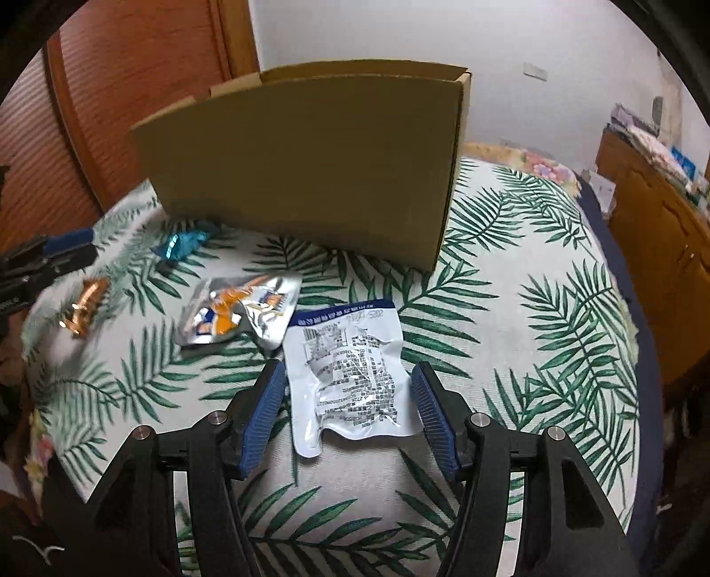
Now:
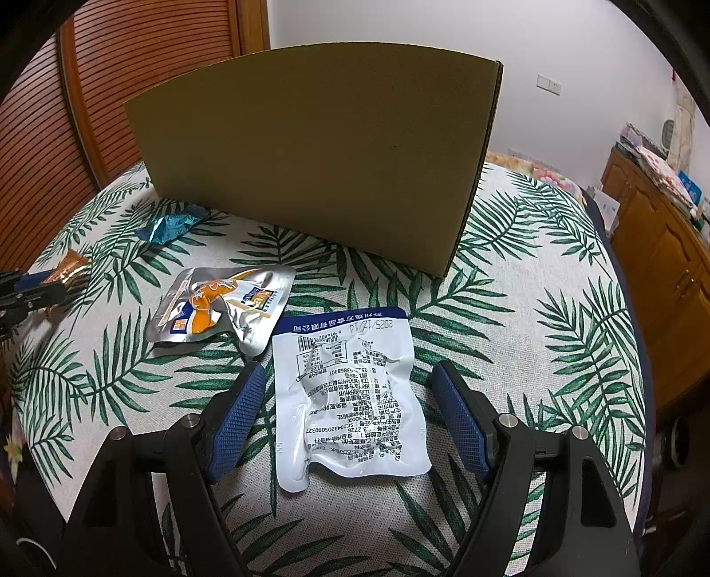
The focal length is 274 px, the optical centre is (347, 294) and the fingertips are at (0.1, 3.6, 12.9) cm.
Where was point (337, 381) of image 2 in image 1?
[340, 361]
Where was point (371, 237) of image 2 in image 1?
[364, 241]
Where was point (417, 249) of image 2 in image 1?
[405, 249]
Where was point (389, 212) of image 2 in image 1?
[378, 219]
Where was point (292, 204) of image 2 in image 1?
[294, 217]
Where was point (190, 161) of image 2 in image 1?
[197, 183]
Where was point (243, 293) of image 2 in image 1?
[258, 297]
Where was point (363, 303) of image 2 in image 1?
[362, 298]
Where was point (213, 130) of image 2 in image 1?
[217, 156]
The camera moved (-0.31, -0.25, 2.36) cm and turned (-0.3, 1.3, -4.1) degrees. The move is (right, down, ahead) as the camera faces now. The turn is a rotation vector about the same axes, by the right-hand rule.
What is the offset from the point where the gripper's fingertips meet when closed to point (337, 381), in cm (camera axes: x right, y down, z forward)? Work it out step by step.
Same point in image 1: (340, 361)
Lens distortion: too large to triangulate
Depth by eye ≈ 10.8 cm
Right of the camera ≈ -0.4 cm
Down from the camera ≈ 3.6 cm
From the fingertips = (right, down, depth) - fingertips = (-0.4, 3.6, 10.8) - (0.1, 3.6, 12.9) = (-0.5, 0.0, -2.1) cm
Between the fingers? yes
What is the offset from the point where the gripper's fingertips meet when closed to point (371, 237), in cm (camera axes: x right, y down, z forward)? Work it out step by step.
Same point in image 1: (364, 241)
Lens distortion: small
With the camera's turn undone = (364, 241) rotated by (0.3, -1.3, 4.1) degrees = (362, 241)
Shift in x = 362 - 371 = -9 px, too small to triangulate
Depth by eye ≈ 16.0 cm
Right of the camera = (x - centre x) · depth / focal length = (371 - 347) · 16.0 / 274 = 1.4 cm
Down from the camera = (y - centre y) · depth / focal length = (237 - 294) · 16.0 / 274 = -3.3 cm
From the fingertips = (right, down, depth) - fingertips = (1.4, -3.3, 16.0) - (0.1, 3.6, 12.9) = (1.3, -6.9, 3.1) cm
Between the fingers? no
